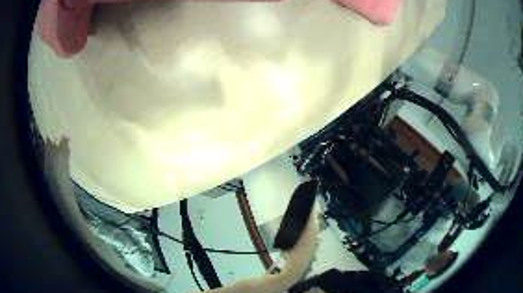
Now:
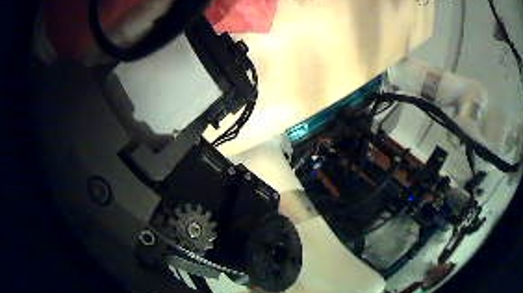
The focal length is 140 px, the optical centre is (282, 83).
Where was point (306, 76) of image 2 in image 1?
[316, 96]
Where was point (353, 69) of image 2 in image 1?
[368, 75]
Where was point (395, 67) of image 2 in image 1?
[410, 59]
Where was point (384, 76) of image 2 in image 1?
[397, 67]
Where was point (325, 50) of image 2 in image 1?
[338, 63]
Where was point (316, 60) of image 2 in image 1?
[327, 76]
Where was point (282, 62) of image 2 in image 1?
[286, 88]
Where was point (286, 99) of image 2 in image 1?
[293, 121]
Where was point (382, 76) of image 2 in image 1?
[395, 67]
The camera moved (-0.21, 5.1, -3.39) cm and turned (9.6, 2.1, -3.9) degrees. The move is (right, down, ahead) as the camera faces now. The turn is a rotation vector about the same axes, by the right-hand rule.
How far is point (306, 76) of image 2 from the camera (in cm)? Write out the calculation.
Same point in image 1: (316, 96)
Lens distortion: small
With the camera's turn undone = (316, 96) rotated by (-9.6, -2.1, 3.9) degrees = (310, 122)
Shift in y = 122 - 76 = 46 px
Pixels from centre = 122 - 83 = 39 px
Depth = (focal length · move down - pixels from centre · move ahead) / shift = (140 · 5.1 - 39 · (-3.39)) / 46 = (714 - (-132.21)) / 46 = 846.21 / 46 = 18.4 cm
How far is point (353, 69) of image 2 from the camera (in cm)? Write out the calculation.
Same point in image 1: (368, 75)
Lens distortion: too large to triangulate
Estimated depth ≈ 22.1 cm
